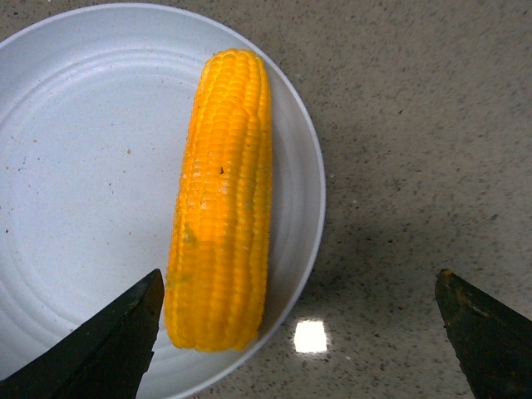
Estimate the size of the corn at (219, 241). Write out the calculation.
Real size ~ 14.8 cm
Opposite edges: (210, 351), (235, 50)
Apparent size = sqrt((235 - 210)**2 + (351 - 50)**2) = 302 px
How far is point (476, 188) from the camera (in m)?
0.208
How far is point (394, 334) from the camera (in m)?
0.192
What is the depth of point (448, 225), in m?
0.204
